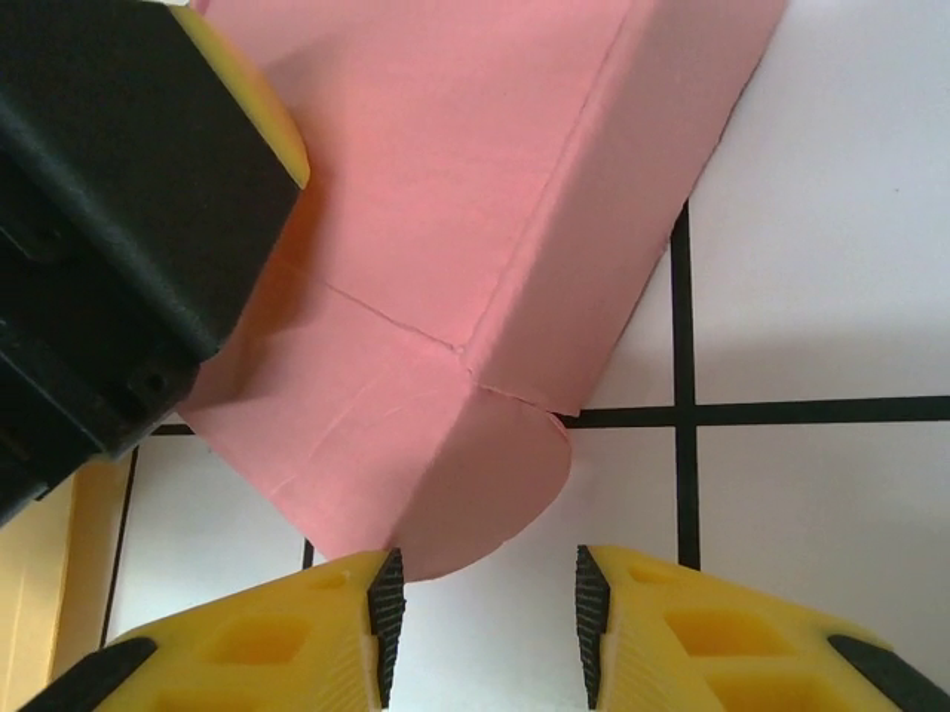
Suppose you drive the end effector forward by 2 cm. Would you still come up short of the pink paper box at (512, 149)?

Yes.

